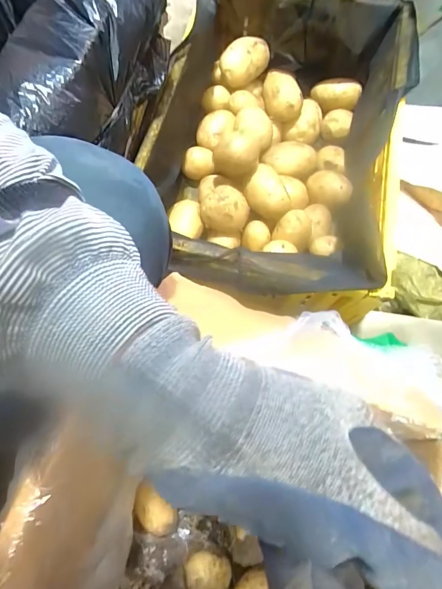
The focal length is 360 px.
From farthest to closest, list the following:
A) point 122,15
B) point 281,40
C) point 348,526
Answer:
point 281,40 → point 122,15 → point 348,526

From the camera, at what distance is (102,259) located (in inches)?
5.91

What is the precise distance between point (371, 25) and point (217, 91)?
0.327 meters

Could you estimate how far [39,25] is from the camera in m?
0.413

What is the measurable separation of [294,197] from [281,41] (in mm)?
355

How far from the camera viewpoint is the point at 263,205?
2.127 feet

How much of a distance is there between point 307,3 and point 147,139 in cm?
44.6

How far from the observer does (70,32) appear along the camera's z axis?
398mm

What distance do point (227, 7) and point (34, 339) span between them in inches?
33.07

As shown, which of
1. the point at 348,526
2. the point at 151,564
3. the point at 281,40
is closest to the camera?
the point at 348,526

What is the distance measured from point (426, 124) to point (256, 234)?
430 millimetres

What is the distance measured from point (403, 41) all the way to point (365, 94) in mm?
119

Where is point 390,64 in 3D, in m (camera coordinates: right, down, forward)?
(0.313, -0.429, 0.650)

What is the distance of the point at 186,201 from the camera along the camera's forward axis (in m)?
0.696

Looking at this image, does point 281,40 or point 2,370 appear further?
point 281,40

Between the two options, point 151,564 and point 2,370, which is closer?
point 2,370

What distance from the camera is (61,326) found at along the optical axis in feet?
0.480

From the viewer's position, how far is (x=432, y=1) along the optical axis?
27.49 inches

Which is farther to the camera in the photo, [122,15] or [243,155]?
[243,155]

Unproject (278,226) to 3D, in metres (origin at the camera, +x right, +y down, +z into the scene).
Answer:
(0.103, -0.127, 0.655)

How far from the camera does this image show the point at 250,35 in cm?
74.9

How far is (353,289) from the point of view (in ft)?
1.554

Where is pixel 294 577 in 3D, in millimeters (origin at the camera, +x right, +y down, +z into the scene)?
(32, 122, 167)
